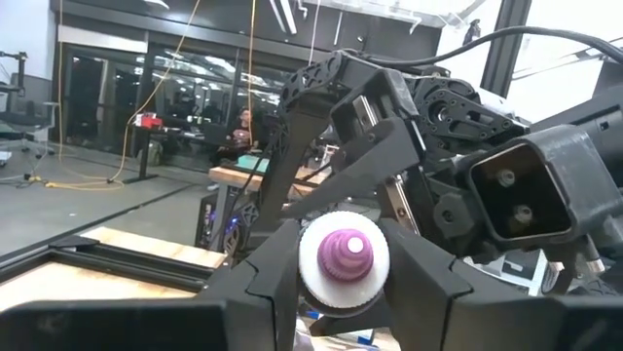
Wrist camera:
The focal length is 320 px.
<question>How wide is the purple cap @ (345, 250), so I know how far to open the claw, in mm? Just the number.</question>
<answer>15</answer>
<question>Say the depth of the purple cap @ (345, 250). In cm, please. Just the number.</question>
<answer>8.3</answer>
